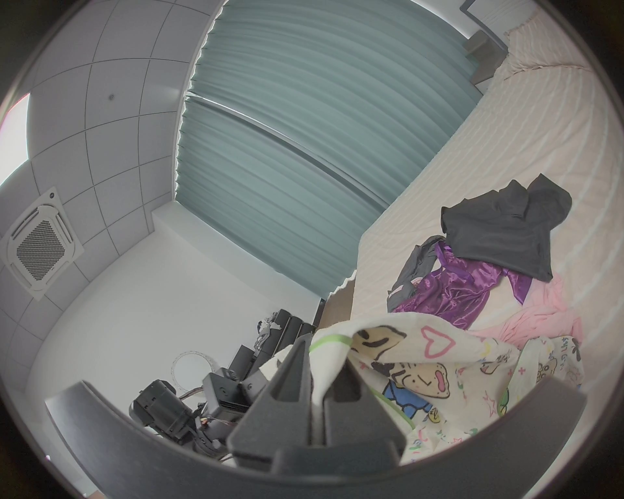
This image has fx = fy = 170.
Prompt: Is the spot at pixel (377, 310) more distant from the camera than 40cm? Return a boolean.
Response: true

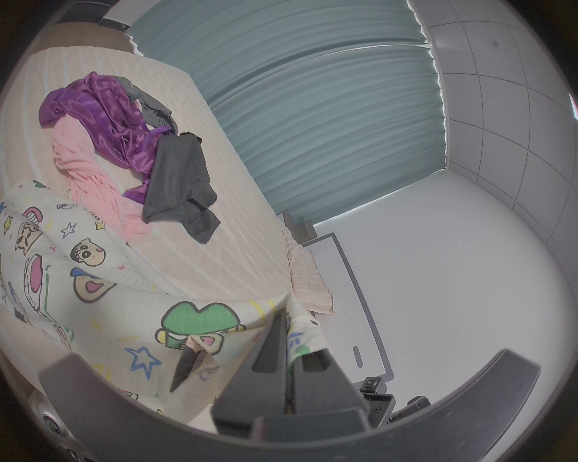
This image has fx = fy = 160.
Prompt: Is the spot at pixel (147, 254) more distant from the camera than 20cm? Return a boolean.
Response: true

